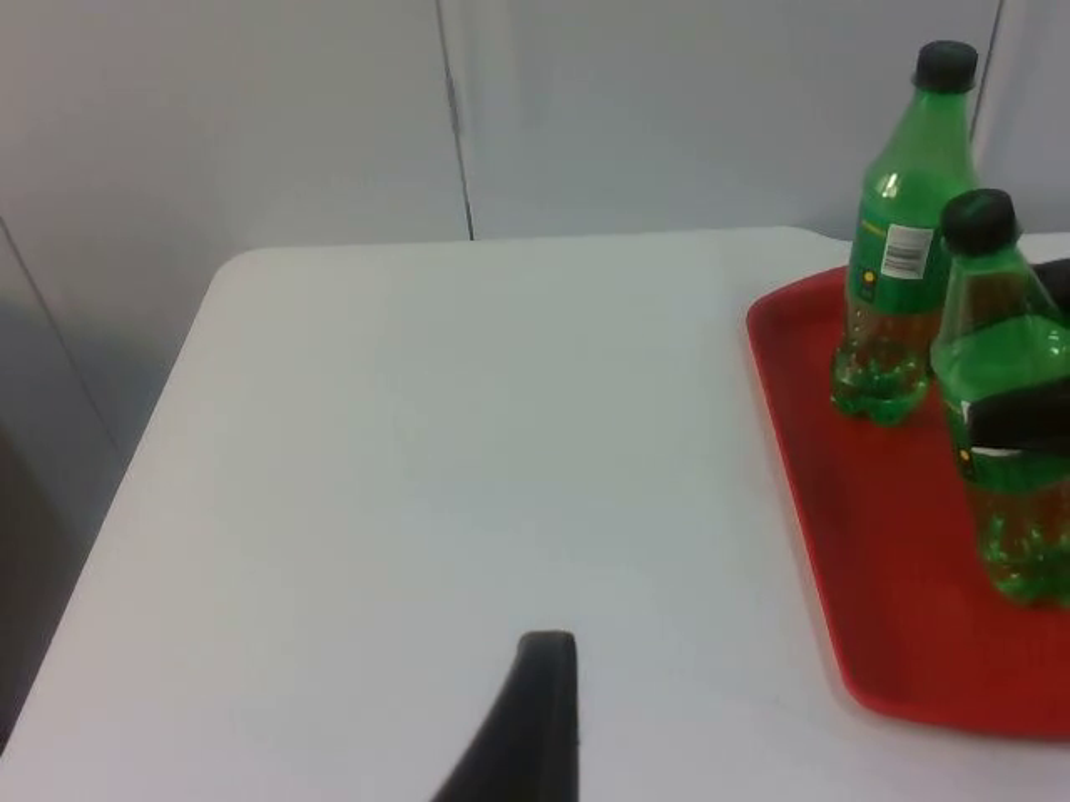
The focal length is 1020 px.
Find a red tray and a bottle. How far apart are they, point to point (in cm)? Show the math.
Red tray: pixel (930, 644), depth ≈ 54.1 cm
Bottle: pixel (896, 271), depth ≈ 58.5 cm
Difference in the image plane ≈ 20.2 cm
Depth difference = 58.5 - 54.1 = 4.4 cm
Straight-line distance = √(difference in the image plane² + depth difference²) = √(20.2² + 4.4²) = 20.7 cm
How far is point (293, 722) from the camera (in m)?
0.535
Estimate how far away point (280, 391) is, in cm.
73.6
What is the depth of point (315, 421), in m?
0.709
